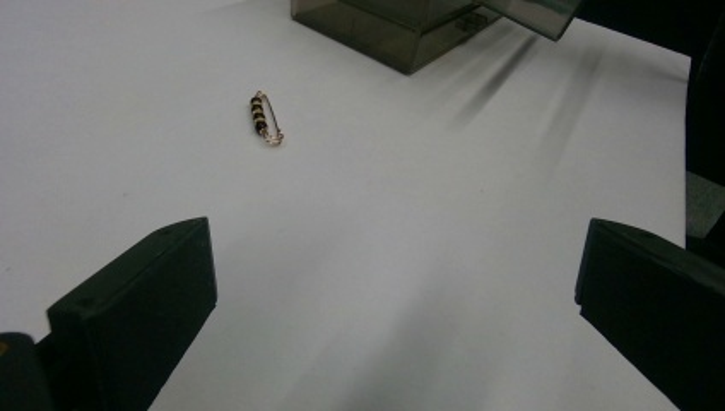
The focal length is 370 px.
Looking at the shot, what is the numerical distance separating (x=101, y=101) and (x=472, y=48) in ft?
1.039

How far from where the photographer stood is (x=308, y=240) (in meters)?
0.182

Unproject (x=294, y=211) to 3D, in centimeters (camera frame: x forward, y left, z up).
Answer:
(19.3, 3.5, -0.3)

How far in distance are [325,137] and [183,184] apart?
0.290 ft

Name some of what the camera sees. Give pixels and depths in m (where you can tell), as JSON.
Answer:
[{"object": "small beaded safety pin", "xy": [267, 120], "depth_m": 0.238}, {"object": "smoky clear compartment box", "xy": [394, 35]}]

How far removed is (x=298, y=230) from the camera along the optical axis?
18.5 cm

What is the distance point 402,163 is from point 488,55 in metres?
0.201

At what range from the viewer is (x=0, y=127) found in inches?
7.78

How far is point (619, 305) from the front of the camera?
0.248 ft

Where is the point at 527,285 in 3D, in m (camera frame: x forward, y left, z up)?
(0.186, -0.083, -0.040)

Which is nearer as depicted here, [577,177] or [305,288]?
[305,288]

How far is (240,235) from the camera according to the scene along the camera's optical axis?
0.582 ft

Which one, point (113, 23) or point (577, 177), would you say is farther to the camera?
point (113, 23)

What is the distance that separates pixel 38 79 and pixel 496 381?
0.306 metres

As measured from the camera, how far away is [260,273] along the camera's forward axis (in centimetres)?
16.6

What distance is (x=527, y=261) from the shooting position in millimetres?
196

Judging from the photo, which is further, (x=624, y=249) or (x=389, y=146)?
(x=389, y=146)

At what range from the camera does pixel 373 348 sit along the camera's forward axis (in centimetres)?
15.2
